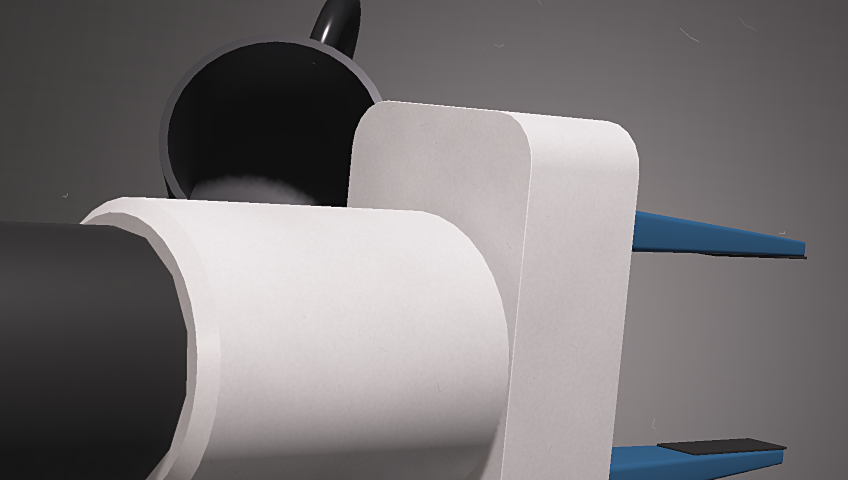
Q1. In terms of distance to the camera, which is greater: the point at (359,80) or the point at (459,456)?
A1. The point at (359,80)

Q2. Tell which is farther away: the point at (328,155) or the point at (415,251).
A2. The point at (328,155)

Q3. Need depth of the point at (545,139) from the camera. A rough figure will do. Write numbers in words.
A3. Seventeen inches

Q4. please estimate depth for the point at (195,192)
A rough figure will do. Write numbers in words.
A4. Thirty inches

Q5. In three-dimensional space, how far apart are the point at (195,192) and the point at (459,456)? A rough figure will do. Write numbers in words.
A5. Fourteen inches

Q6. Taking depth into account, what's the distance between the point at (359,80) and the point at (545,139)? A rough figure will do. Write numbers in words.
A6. Eleven inches

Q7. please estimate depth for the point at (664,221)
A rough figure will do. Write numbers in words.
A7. Nineteen inches

